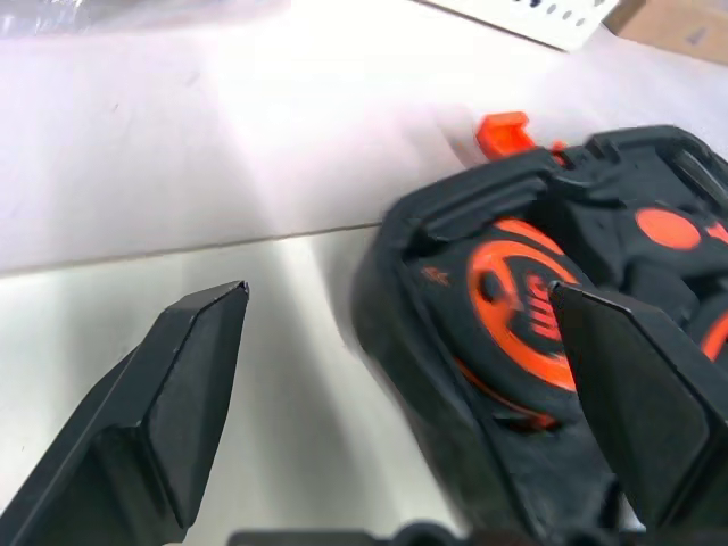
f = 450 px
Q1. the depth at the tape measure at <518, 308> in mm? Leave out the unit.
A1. 129

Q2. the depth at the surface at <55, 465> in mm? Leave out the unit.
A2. 54

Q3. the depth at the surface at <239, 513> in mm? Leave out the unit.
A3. 95

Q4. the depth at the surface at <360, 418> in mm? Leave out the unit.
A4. 118

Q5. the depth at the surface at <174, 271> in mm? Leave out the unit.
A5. 122

